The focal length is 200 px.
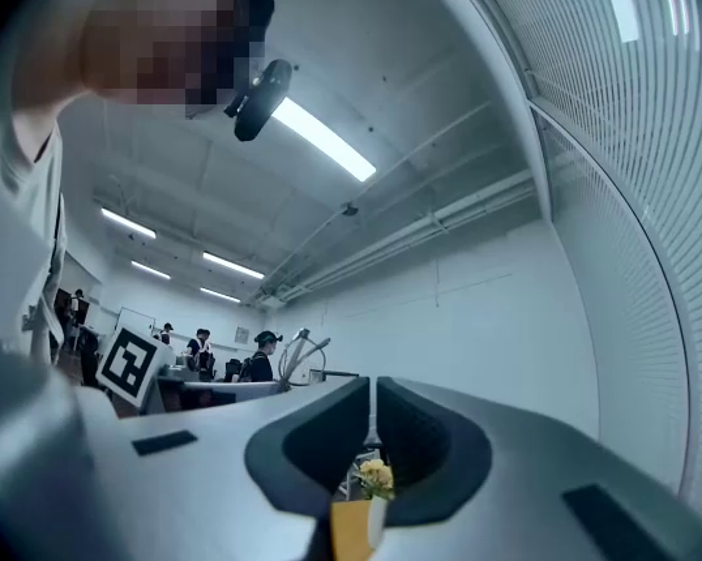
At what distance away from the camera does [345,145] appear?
1.402 meters

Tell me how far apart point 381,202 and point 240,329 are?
5.500m

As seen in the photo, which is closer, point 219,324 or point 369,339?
point 369,339

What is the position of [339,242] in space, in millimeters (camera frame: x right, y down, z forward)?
(-225, -763, 3856)

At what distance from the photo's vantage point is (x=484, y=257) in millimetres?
1842

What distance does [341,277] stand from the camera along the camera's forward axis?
338.7 centimetres

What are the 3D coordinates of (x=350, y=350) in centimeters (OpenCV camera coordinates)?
(-2.1, 111.4, 303.6)

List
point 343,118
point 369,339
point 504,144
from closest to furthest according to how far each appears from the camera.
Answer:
1. point 504,144
2. point 343,118
3. point 369,339

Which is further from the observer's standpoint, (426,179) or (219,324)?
(219,324)

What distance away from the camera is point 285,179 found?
8.971ft

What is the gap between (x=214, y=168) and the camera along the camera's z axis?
264.5 cm

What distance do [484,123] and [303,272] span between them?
179.69 inches

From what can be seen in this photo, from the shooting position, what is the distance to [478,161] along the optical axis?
6.198 ft

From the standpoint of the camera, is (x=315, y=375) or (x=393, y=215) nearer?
(x=315, y=375)

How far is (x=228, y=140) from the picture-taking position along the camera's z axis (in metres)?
2.137

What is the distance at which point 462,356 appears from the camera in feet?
5.551

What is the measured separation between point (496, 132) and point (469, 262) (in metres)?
1.547

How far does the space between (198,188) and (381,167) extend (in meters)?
3.225

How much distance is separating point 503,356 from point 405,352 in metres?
1.124

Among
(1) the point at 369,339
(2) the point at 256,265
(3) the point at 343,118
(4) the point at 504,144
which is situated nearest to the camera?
(4) the point at 504,144

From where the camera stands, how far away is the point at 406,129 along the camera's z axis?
1.845 metres

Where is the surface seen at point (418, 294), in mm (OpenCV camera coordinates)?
(857, 177, 2405)

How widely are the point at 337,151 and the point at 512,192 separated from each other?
1.603 metres
